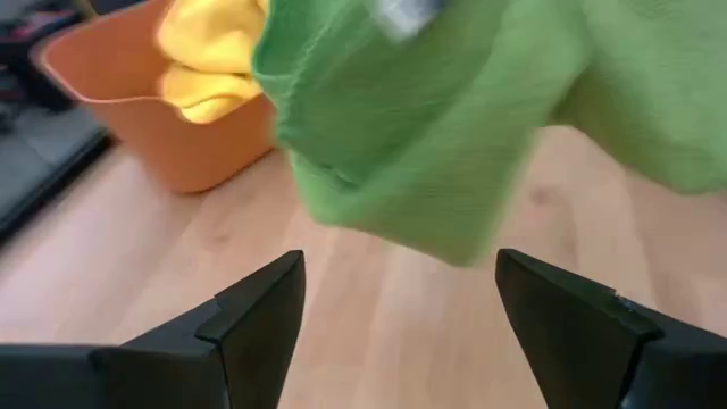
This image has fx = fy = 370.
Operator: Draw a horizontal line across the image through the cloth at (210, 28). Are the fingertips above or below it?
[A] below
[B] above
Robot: [A] below
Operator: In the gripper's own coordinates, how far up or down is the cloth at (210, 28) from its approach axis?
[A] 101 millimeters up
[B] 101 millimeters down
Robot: [A] 101 millimeters up
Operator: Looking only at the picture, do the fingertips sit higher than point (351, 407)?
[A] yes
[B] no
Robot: [A] yes
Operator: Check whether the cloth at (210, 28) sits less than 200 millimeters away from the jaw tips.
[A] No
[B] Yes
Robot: [A] No
